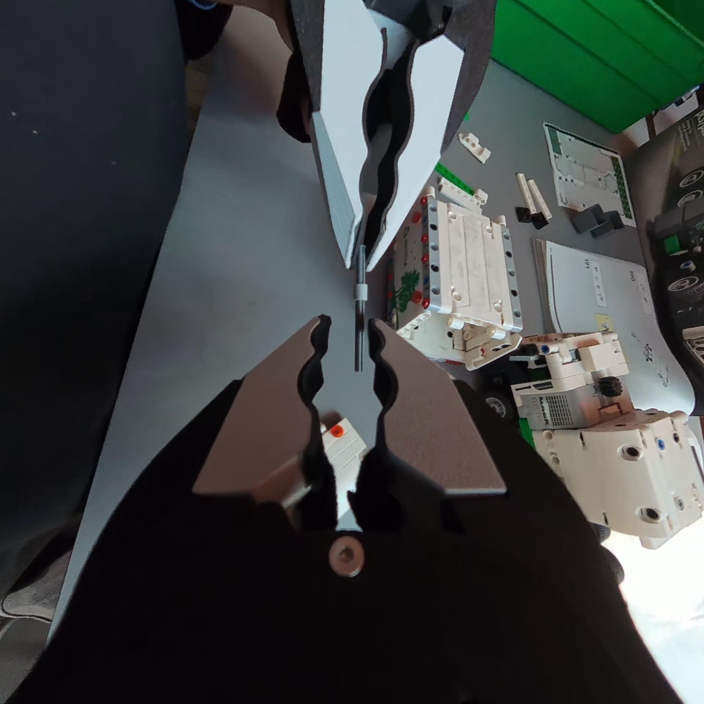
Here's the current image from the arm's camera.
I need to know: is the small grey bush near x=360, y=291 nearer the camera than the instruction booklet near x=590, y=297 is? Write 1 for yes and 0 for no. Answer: 1
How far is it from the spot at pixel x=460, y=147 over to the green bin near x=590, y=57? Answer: 8.1 inches
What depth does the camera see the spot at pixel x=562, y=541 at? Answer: 2.2 inches
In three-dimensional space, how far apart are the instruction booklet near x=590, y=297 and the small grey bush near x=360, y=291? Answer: 12.2 inches
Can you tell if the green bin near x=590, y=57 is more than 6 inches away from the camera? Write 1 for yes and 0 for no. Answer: 1
